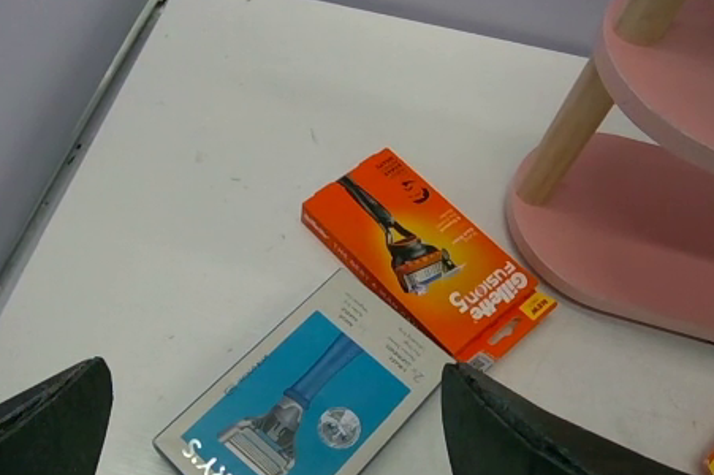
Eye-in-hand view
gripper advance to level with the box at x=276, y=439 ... 11 cm
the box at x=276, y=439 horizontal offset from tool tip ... 1 cm left
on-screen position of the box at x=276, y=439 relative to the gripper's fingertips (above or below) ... below
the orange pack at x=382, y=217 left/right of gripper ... right
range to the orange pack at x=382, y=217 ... 51 cm
